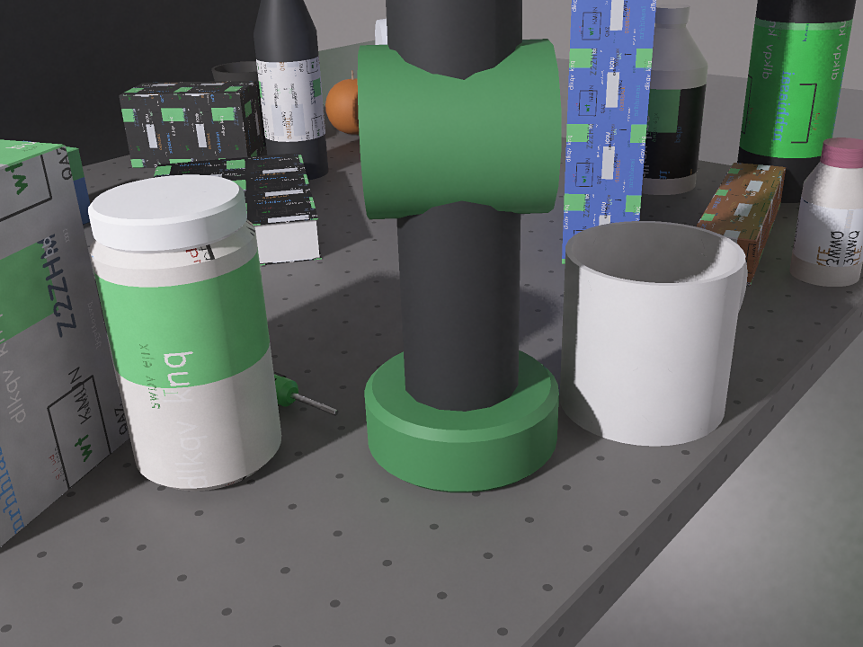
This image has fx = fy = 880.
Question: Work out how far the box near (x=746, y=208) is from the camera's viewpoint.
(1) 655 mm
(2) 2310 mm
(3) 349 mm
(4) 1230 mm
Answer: 1

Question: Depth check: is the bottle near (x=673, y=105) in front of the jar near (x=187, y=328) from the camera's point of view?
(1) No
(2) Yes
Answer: 1

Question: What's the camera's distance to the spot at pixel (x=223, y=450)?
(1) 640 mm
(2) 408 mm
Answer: 2

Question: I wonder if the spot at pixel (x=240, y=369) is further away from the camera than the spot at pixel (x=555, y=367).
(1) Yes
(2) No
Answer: 2

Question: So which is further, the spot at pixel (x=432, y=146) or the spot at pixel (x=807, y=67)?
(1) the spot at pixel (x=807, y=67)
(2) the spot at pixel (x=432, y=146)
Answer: 1

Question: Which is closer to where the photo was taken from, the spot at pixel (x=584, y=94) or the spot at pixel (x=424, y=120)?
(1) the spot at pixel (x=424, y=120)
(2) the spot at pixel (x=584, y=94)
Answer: 1

